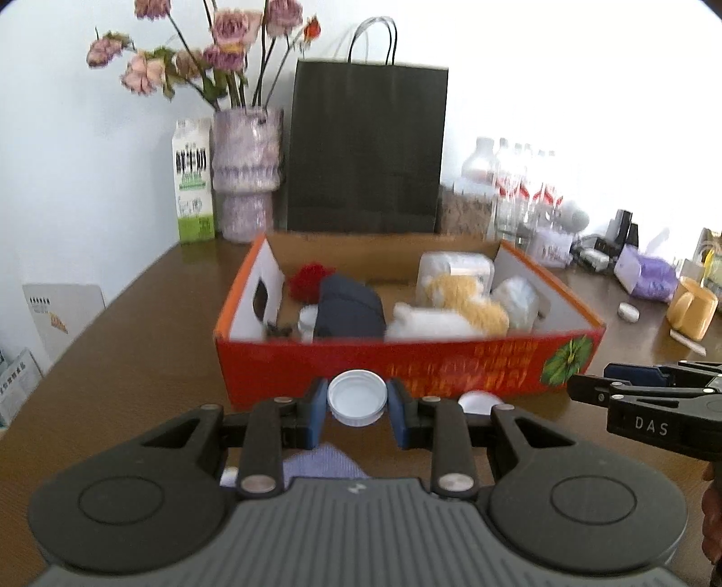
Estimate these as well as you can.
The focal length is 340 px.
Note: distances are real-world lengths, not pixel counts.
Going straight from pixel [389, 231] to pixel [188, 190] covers 0.372 meters.
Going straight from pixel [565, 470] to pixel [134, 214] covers 0.849 meters.
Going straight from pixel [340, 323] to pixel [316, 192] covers 0.331 meters.
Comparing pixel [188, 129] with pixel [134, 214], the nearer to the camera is pixel [188, 129].
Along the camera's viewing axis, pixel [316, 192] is 0.544 meters out.
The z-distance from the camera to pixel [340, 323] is 0.282 meters.
